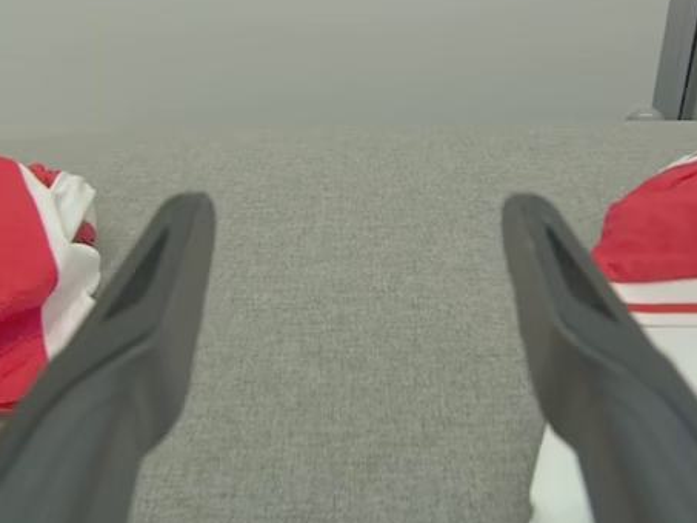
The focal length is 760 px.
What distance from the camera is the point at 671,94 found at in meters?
0.723

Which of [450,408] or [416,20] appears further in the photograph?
[416,20]

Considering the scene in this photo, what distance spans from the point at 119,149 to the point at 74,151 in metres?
0.029

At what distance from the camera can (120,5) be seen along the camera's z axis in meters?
0.702

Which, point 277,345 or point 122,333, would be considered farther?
point 277,345

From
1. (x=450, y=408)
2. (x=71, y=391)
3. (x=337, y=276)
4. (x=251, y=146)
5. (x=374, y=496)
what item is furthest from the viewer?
(x=251, y=146)

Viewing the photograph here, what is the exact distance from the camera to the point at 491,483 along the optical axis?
0.757 ft

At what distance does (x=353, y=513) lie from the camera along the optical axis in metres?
0.226

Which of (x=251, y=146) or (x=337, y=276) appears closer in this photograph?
(x=337, y=276)

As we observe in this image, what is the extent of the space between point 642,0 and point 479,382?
0.545 metres

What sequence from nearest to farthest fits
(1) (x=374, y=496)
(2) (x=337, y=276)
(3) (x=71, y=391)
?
(3) (x=71, y=391), (1) (x=374, y=496), (2) (x=337, y=276)

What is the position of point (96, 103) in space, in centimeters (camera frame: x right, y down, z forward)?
(-25.8, -16.2, 76.6)

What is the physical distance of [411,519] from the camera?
0.223 metres

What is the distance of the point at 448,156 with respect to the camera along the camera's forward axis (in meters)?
0.407

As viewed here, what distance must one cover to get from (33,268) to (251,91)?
49.4cm

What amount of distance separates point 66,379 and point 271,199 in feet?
0.997

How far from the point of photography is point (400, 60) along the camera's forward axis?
717 millimetres

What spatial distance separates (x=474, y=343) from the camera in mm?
278

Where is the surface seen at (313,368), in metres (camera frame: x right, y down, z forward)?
(-0.012, 0.037, 0.273)

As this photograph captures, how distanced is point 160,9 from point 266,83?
0.403 ft

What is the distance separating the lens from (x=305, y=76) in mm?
734

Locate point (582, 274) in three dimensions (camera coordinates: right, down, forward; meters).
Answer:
(0.028, 0.002, 0.089)

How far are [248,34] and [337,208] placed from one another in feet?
1.344
